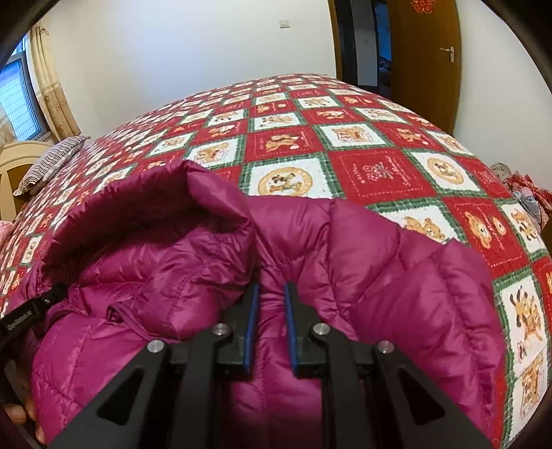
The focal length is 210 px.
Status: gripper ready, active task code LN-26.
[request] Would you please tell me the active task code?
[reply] LN-26
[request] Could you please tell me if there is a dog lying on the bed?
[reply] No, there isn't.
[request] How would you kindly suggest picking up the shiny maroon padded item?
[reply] Pinch a fold gently and lift slowly.
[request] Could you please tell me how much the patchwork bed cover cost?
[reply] I'm sorry, but I can't tell its price from the photo.
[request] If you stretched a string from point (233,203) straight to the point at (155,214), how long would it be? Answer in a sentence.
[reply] The actual distance between point (233,203) and the point at (155,214) is close to 0.064m.
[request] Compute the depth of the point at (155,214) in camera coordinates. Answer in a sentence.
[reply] Seen from the camera, the point at (155,214) lies at a depth of 0.130m.
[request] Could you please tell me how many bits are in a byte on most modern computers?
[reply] Eight bits.
